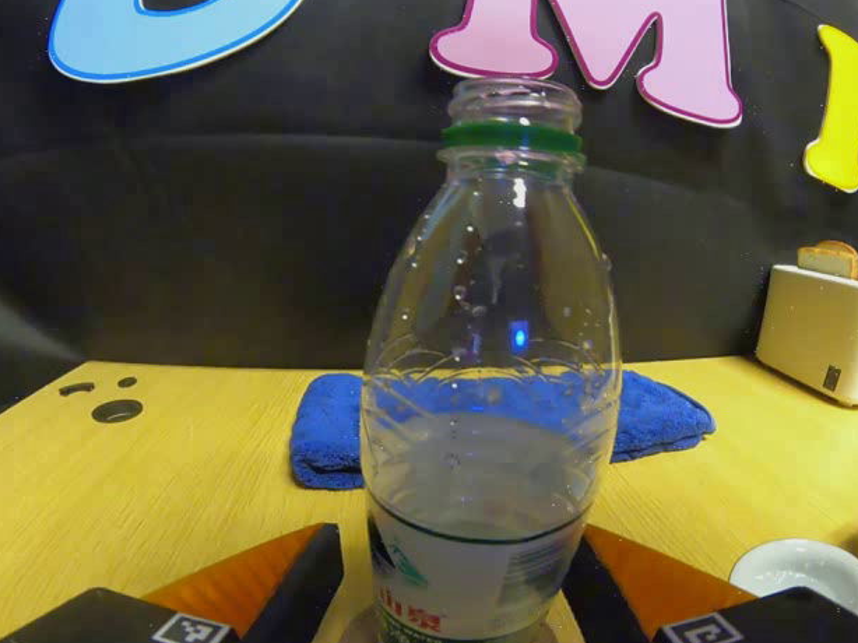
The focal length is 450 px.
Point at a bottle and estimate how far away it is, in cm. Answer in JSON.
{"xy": [484, 429], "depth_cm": 9.1}
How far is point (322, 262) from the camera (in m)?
0.385
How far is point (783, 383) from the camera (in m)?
0.437
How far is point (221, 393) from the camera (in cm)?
39.0
